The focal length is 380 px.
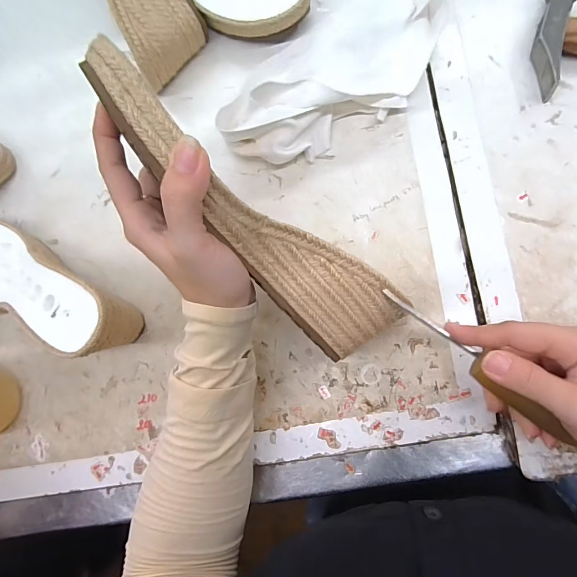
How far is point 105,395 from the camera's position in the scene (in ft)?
1.14

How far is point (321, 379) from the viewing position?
30.9 centimetres

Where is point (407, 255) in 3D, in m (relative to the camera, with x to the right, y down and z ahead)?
(0.102, -0.026, 0.312)

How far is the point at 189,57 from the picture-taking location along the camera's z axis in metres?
0.38

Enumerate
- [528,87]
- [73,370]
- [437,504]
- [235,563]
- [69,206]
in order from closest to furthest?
[437,504] < [235,563] < [528,87] < [73,370] < [69,206]

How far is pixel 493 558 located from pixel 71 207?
0.45 meters

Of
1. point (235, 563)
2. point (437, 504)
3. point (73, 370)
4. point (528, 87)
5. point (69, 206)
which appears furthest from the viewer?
point (69, 206)

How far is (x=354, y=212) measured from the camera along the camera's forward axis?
0.33 metres

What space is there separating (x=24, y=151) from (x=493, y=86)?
445 mm

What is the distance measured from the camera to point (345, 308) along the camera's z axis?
0.852 feet

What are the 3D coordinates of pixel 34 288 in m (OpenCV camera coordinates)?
(-0.194, 0.003, 0.319)

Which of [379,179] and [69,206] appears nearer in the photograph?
[379,179]

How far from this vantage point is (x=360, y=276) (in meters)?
0.26

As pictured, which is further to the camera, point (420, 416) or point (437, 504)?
point (420, 416)

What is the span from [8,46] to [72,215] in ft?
0.62

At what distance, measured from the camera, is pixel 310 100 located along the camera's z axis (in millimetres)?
317

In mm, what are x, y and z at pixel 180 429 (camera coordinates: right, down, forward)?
(-70, 96, 253)

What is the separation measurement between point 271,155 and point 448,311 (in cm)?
19.6

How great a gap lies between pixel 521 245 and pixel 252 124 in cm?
23.5

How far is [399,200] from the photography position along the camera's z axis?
1.060 ft

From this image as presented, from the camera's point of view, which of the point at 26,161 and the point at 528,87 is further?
the point at 26,161

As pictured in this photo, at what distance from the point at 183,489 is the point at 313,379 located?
0.405ft

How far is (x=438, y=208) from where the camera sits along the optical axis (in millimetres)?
313
